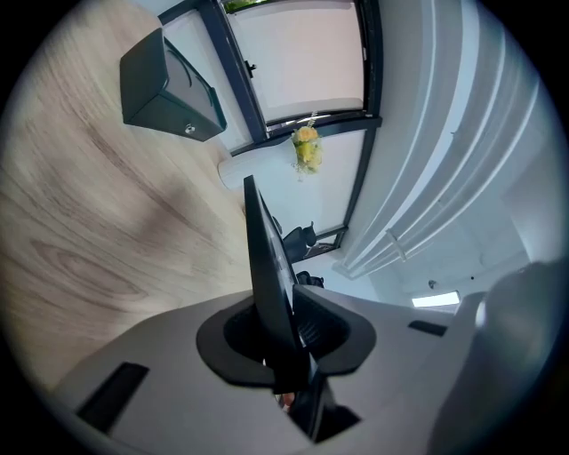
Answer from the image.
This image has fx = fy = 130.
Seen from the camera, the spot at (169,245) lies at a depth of 5.6 inches.
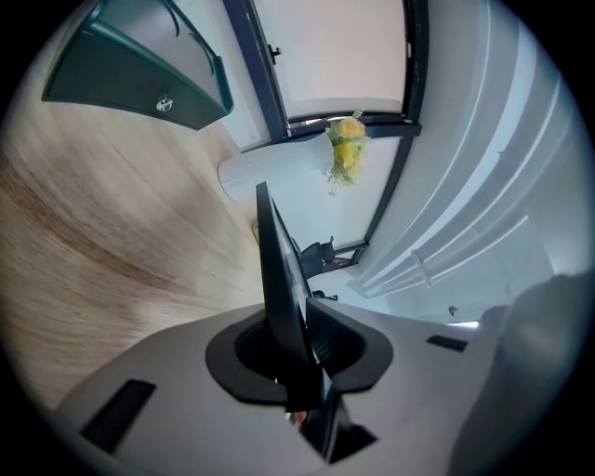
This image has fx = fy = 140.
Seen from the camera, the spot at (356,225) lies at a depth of 63.3 inches.
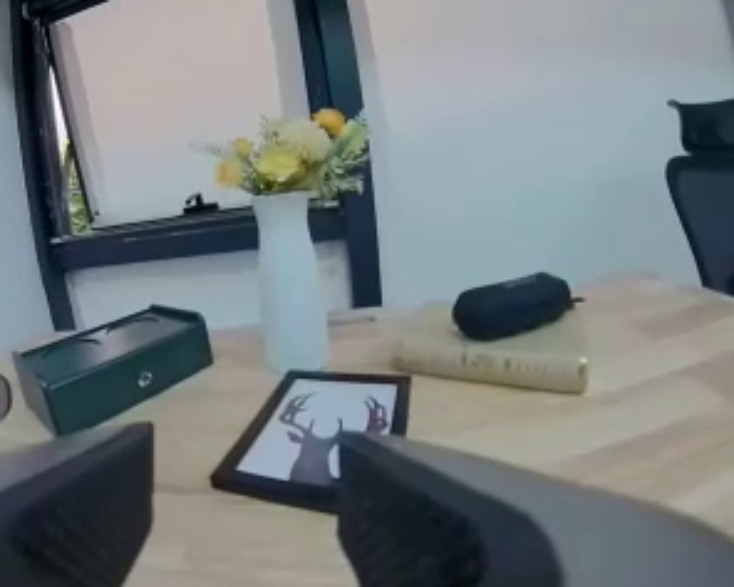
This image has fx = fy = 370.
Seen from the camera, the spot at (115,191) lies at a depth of 38.7 inches.
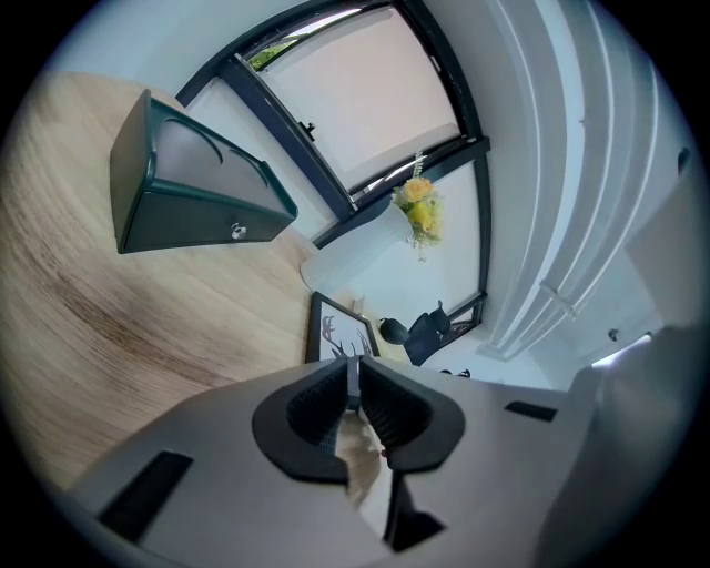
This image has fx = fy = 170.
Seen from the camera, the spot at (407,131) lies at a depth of 26.4 inches.
